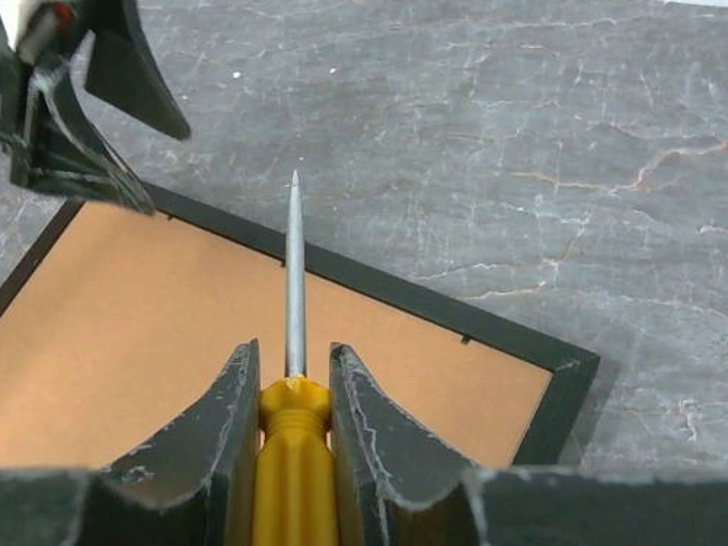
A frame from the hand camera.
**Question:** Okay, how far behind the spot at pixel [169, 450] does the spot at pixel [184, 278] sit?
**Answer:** 38.6 centimeters

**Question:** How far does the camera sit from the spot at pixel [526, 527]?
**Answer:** 3.3 centimeters

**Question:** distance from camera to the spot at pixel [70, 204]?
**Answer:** 53.9 centimeters

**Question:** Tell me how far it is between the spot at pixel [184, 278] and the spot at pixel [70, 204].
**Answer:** 15.8 centimeters

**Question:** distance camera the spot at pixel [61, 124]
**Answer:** 32.2 centimeters

